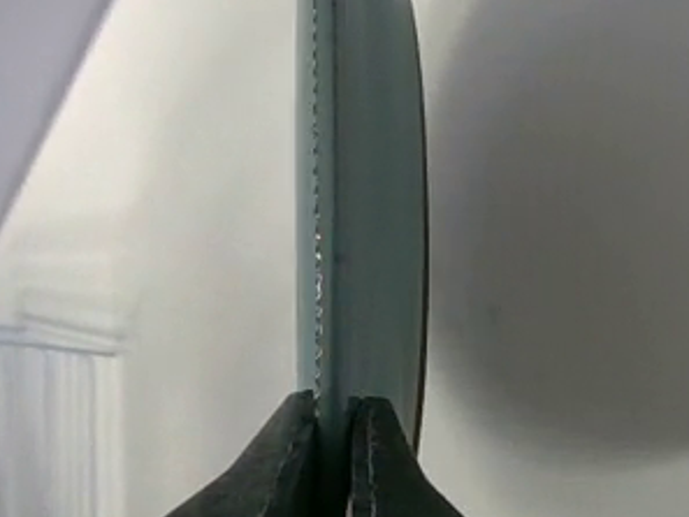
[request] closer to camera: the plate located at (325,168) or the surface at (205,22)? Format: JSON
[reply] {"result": "plate located at (325,168)"}
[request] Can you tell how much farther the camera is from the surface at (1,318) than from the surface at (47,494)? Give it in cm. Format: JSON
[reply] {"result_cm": 12.1}
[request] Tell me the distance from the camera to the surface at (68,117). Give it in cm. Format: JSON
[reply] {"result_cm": 69.3}
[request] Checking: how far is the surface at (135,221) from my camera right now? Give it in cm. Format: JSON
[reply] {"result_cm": 58.0}
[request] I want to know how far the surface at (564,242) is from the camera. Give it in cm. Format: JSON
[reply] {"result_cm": 28.1}
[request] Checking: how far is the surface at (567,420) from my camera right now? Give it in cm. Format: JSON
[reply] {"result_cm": 28.0}
